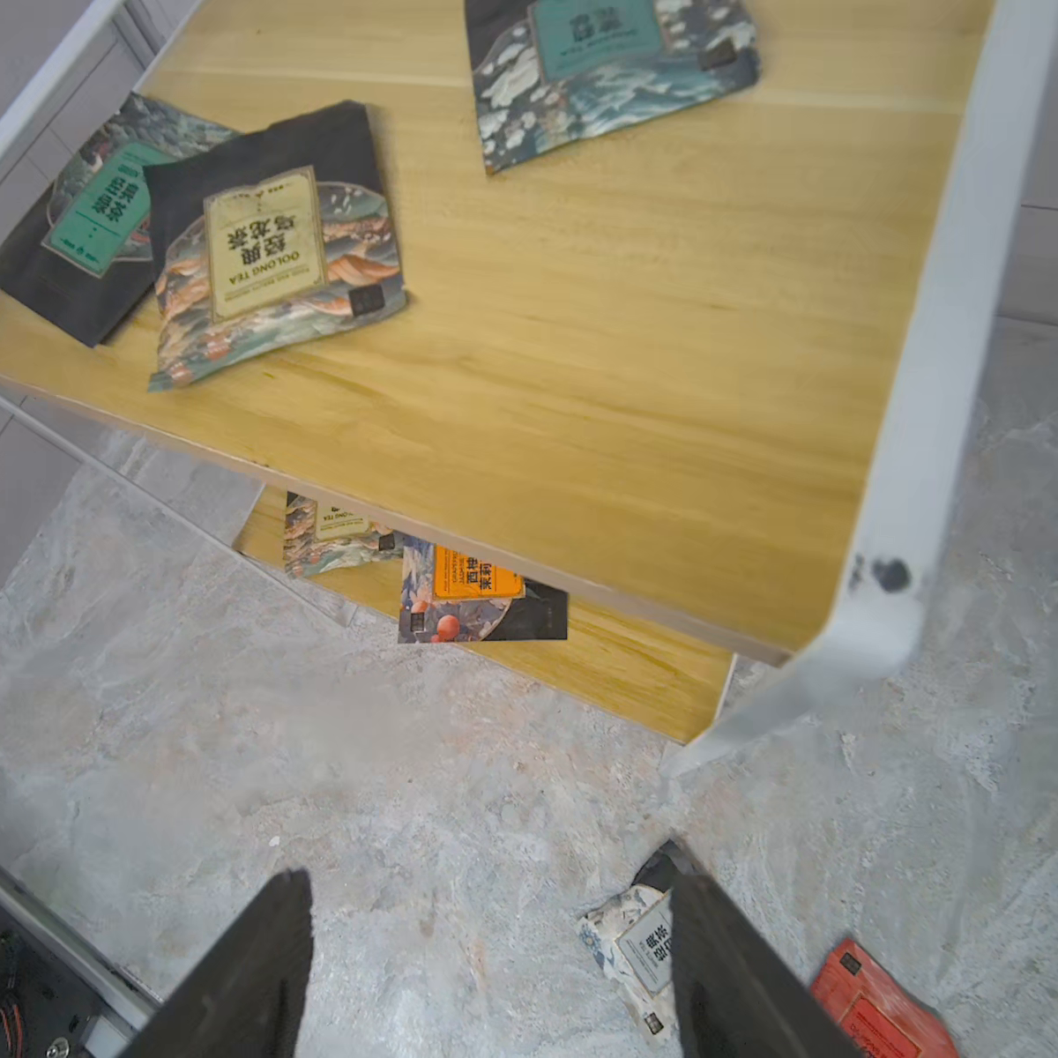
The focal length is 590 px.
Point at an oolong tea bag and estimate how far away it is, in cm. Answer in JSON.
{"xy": [275, 233], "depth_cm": 18.2}
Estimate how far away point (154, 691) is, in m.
0.540
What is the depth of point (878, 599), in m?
0.091
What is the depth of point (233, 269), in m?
0.182
